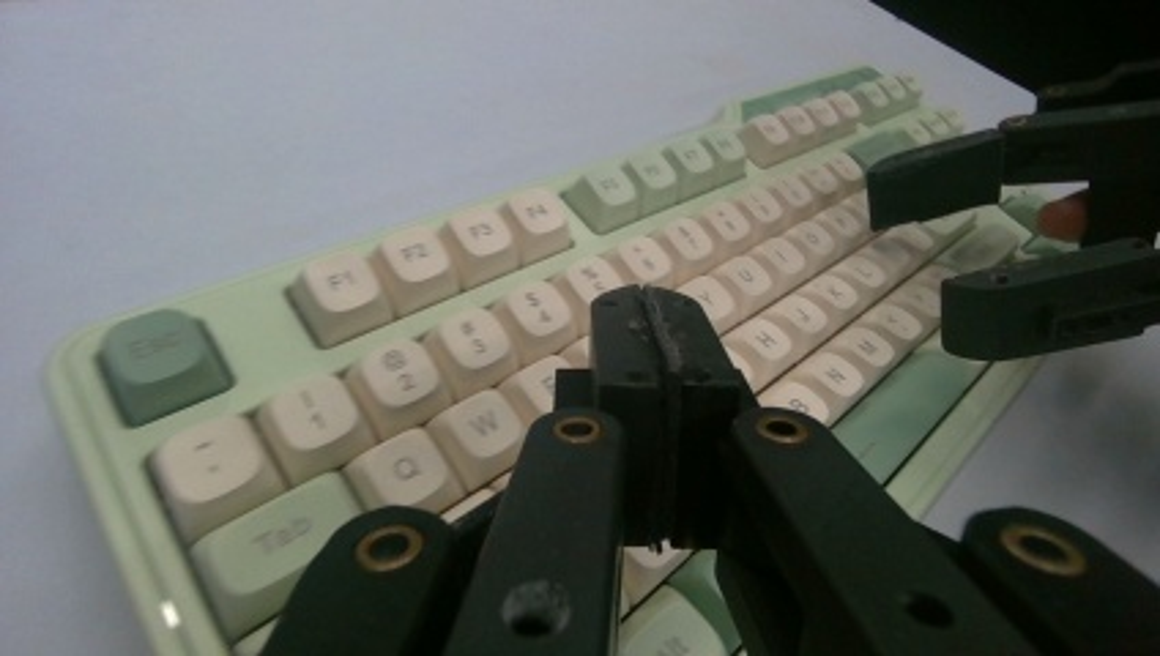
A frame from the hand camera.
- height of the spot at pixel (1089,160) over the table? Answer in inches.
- 3.1 in.
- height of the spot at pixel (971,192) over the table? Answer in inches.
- 2.3 in.
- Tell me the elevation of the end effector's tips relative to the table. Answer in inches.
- 2.4 in.
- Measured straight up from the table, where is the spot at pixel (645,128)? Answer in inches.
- 0.0 in.
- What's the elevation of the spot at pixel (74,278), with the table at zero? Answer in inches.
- 0.0 in.
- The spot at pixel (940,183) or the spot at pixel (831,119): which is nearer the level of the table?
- The spot at pixel (831,119).
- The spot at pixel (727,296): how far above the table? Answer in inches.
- 1.3 in.
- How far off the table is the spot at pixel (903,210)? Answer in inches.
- 1.9 in.
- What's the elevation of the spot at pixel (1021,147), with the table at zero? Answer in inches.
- 2.9 in.
